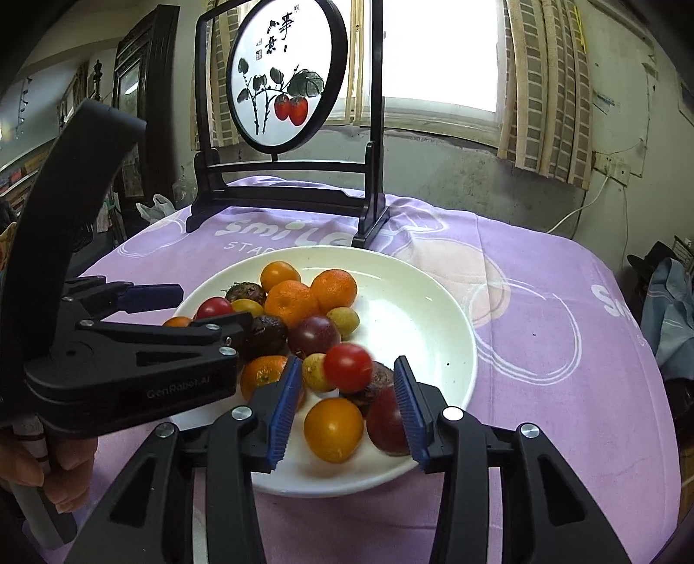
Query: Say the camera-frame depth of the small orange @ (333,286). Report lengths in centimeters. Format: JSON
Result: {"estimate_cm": 23}
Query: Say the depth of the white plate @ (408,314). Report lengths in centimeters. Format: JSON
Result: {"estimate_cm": 25}
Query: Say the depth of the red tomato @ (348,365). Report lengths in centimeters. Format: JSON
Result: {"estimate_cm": 14}
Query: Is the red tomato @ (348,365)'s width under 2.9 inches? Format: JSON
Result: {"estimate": true}
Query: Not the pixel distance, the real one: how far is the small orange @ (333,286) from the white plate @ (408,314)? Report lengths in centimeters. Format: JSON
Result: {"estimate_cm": 7}
